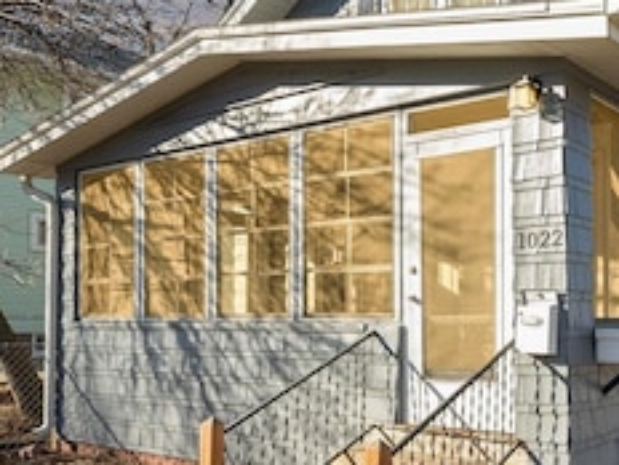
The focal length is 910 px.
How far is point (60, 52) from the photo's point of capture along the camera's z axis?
465 inches

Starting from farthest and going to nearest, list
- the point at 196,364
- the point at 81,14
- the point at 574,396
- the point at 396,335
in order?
the point at 81,14, the point at 196,364, the point at 396,335, the point at 574,396

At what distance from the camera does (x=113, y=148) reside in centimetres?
980

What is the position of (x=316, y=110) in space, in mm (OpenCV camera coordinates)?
(75, -983, 7404)

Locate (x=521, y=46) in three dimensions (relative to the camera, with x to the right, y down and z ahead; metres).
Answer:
(1.35, -1.19, 5.60)

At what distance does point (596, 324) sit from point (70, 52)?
8144 mm

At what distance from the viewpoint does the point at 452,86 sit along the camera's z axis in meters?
6.38

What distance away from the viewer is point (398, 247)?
6.82 metres

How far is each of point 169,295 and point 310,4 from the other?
486 centimetres

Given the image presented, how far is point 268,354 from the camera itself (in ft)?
26.0

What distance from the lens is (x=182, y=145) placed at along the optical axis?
8.83 meters

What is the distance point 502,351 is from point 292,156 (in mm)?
2765

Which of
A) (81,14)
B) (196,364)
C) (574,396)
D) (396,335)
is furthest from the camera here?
(81,14)

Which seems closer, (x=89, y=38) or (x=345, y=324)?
(x=345, y=324)

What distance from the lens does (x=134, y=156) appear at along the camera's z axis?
9507 mm

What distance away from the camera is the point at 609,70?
19.2 ft

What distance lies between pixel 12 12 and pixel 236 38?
17.3ft

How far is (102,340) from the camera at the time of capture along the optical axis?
32.8ft

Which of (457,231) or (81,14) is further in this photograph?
(81,14)

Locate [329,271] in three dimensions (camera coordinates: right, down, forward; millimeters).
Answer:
(188, 305, 7454)

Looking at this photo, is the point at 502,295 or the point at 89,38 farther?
the point at 89,38

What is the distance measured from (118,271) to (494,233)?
4.89 m

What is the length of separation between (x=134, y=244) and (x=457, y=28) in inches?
191
